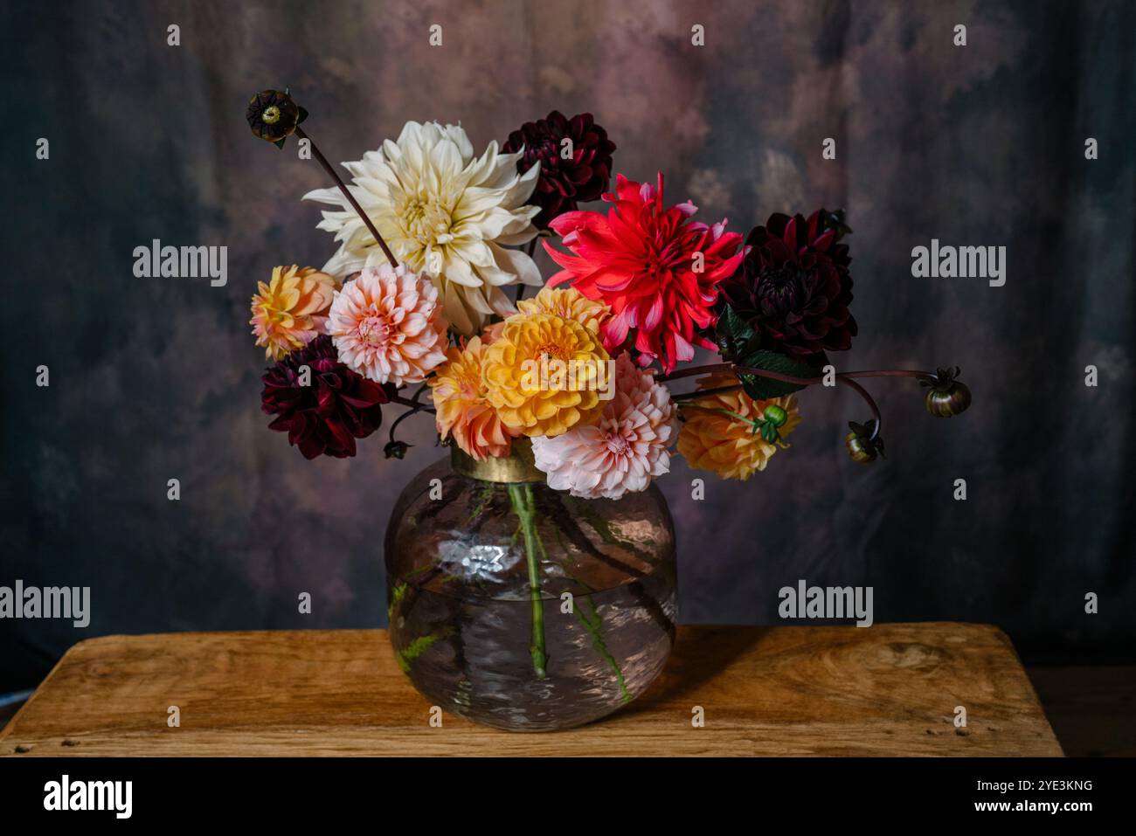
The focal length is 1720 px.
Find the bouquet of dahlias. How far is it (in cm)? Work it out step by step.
Pixel: (560, 335)
Endpoints: (276, 272), (964, 386)
Apparent span = sqrt((964 - 276)^2 + (386 - 272)^2) = 697 px
True span: about 47.1 cm
Distance = focal length * true span / apparent span = 1720 * 47.1 / 697 = 116.2 cm
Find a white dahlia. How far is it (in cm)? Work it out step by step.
Pixel: (439, 217)
Endpoints: (344, 167), (540, 274)
Apparent span = sqrt((540 - 344)^2 + (274 - 167)^2) = 223 px
True span: about 15.5 cm
Distance = focal length * true span / apparent span = 1720 * 15.5 / 223 = 119.6 cm
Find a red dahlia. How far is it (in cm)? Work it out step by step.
Pixel: (648, 269)
Endpoints: (592, 212), (712, 347)
Apparent span = sqrt((712 - 592)^2 + (347 - 212)^2) = 181 px
True span: about 12.1 cm
Distance = focal length * true span / apparent span = 1720 * 12.1 / 181 = 115.0 cm
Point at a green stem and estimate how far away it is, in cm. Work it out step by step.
Pixel: (534, 572)
Endpoints: (522, 487), (543, 677)
Apparent span = sqrt((543 - 522)^2 + (677 - 487)^2) = 191 px
True span: about 13.9 cm
Distance = focal length * true span / apparent span = 1720 * 13.9 / 191 = 125.2 cm
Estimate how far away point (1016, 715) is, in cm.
133.3
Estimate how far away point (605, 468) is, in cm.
115.4
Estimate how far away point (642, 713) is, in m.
1.34
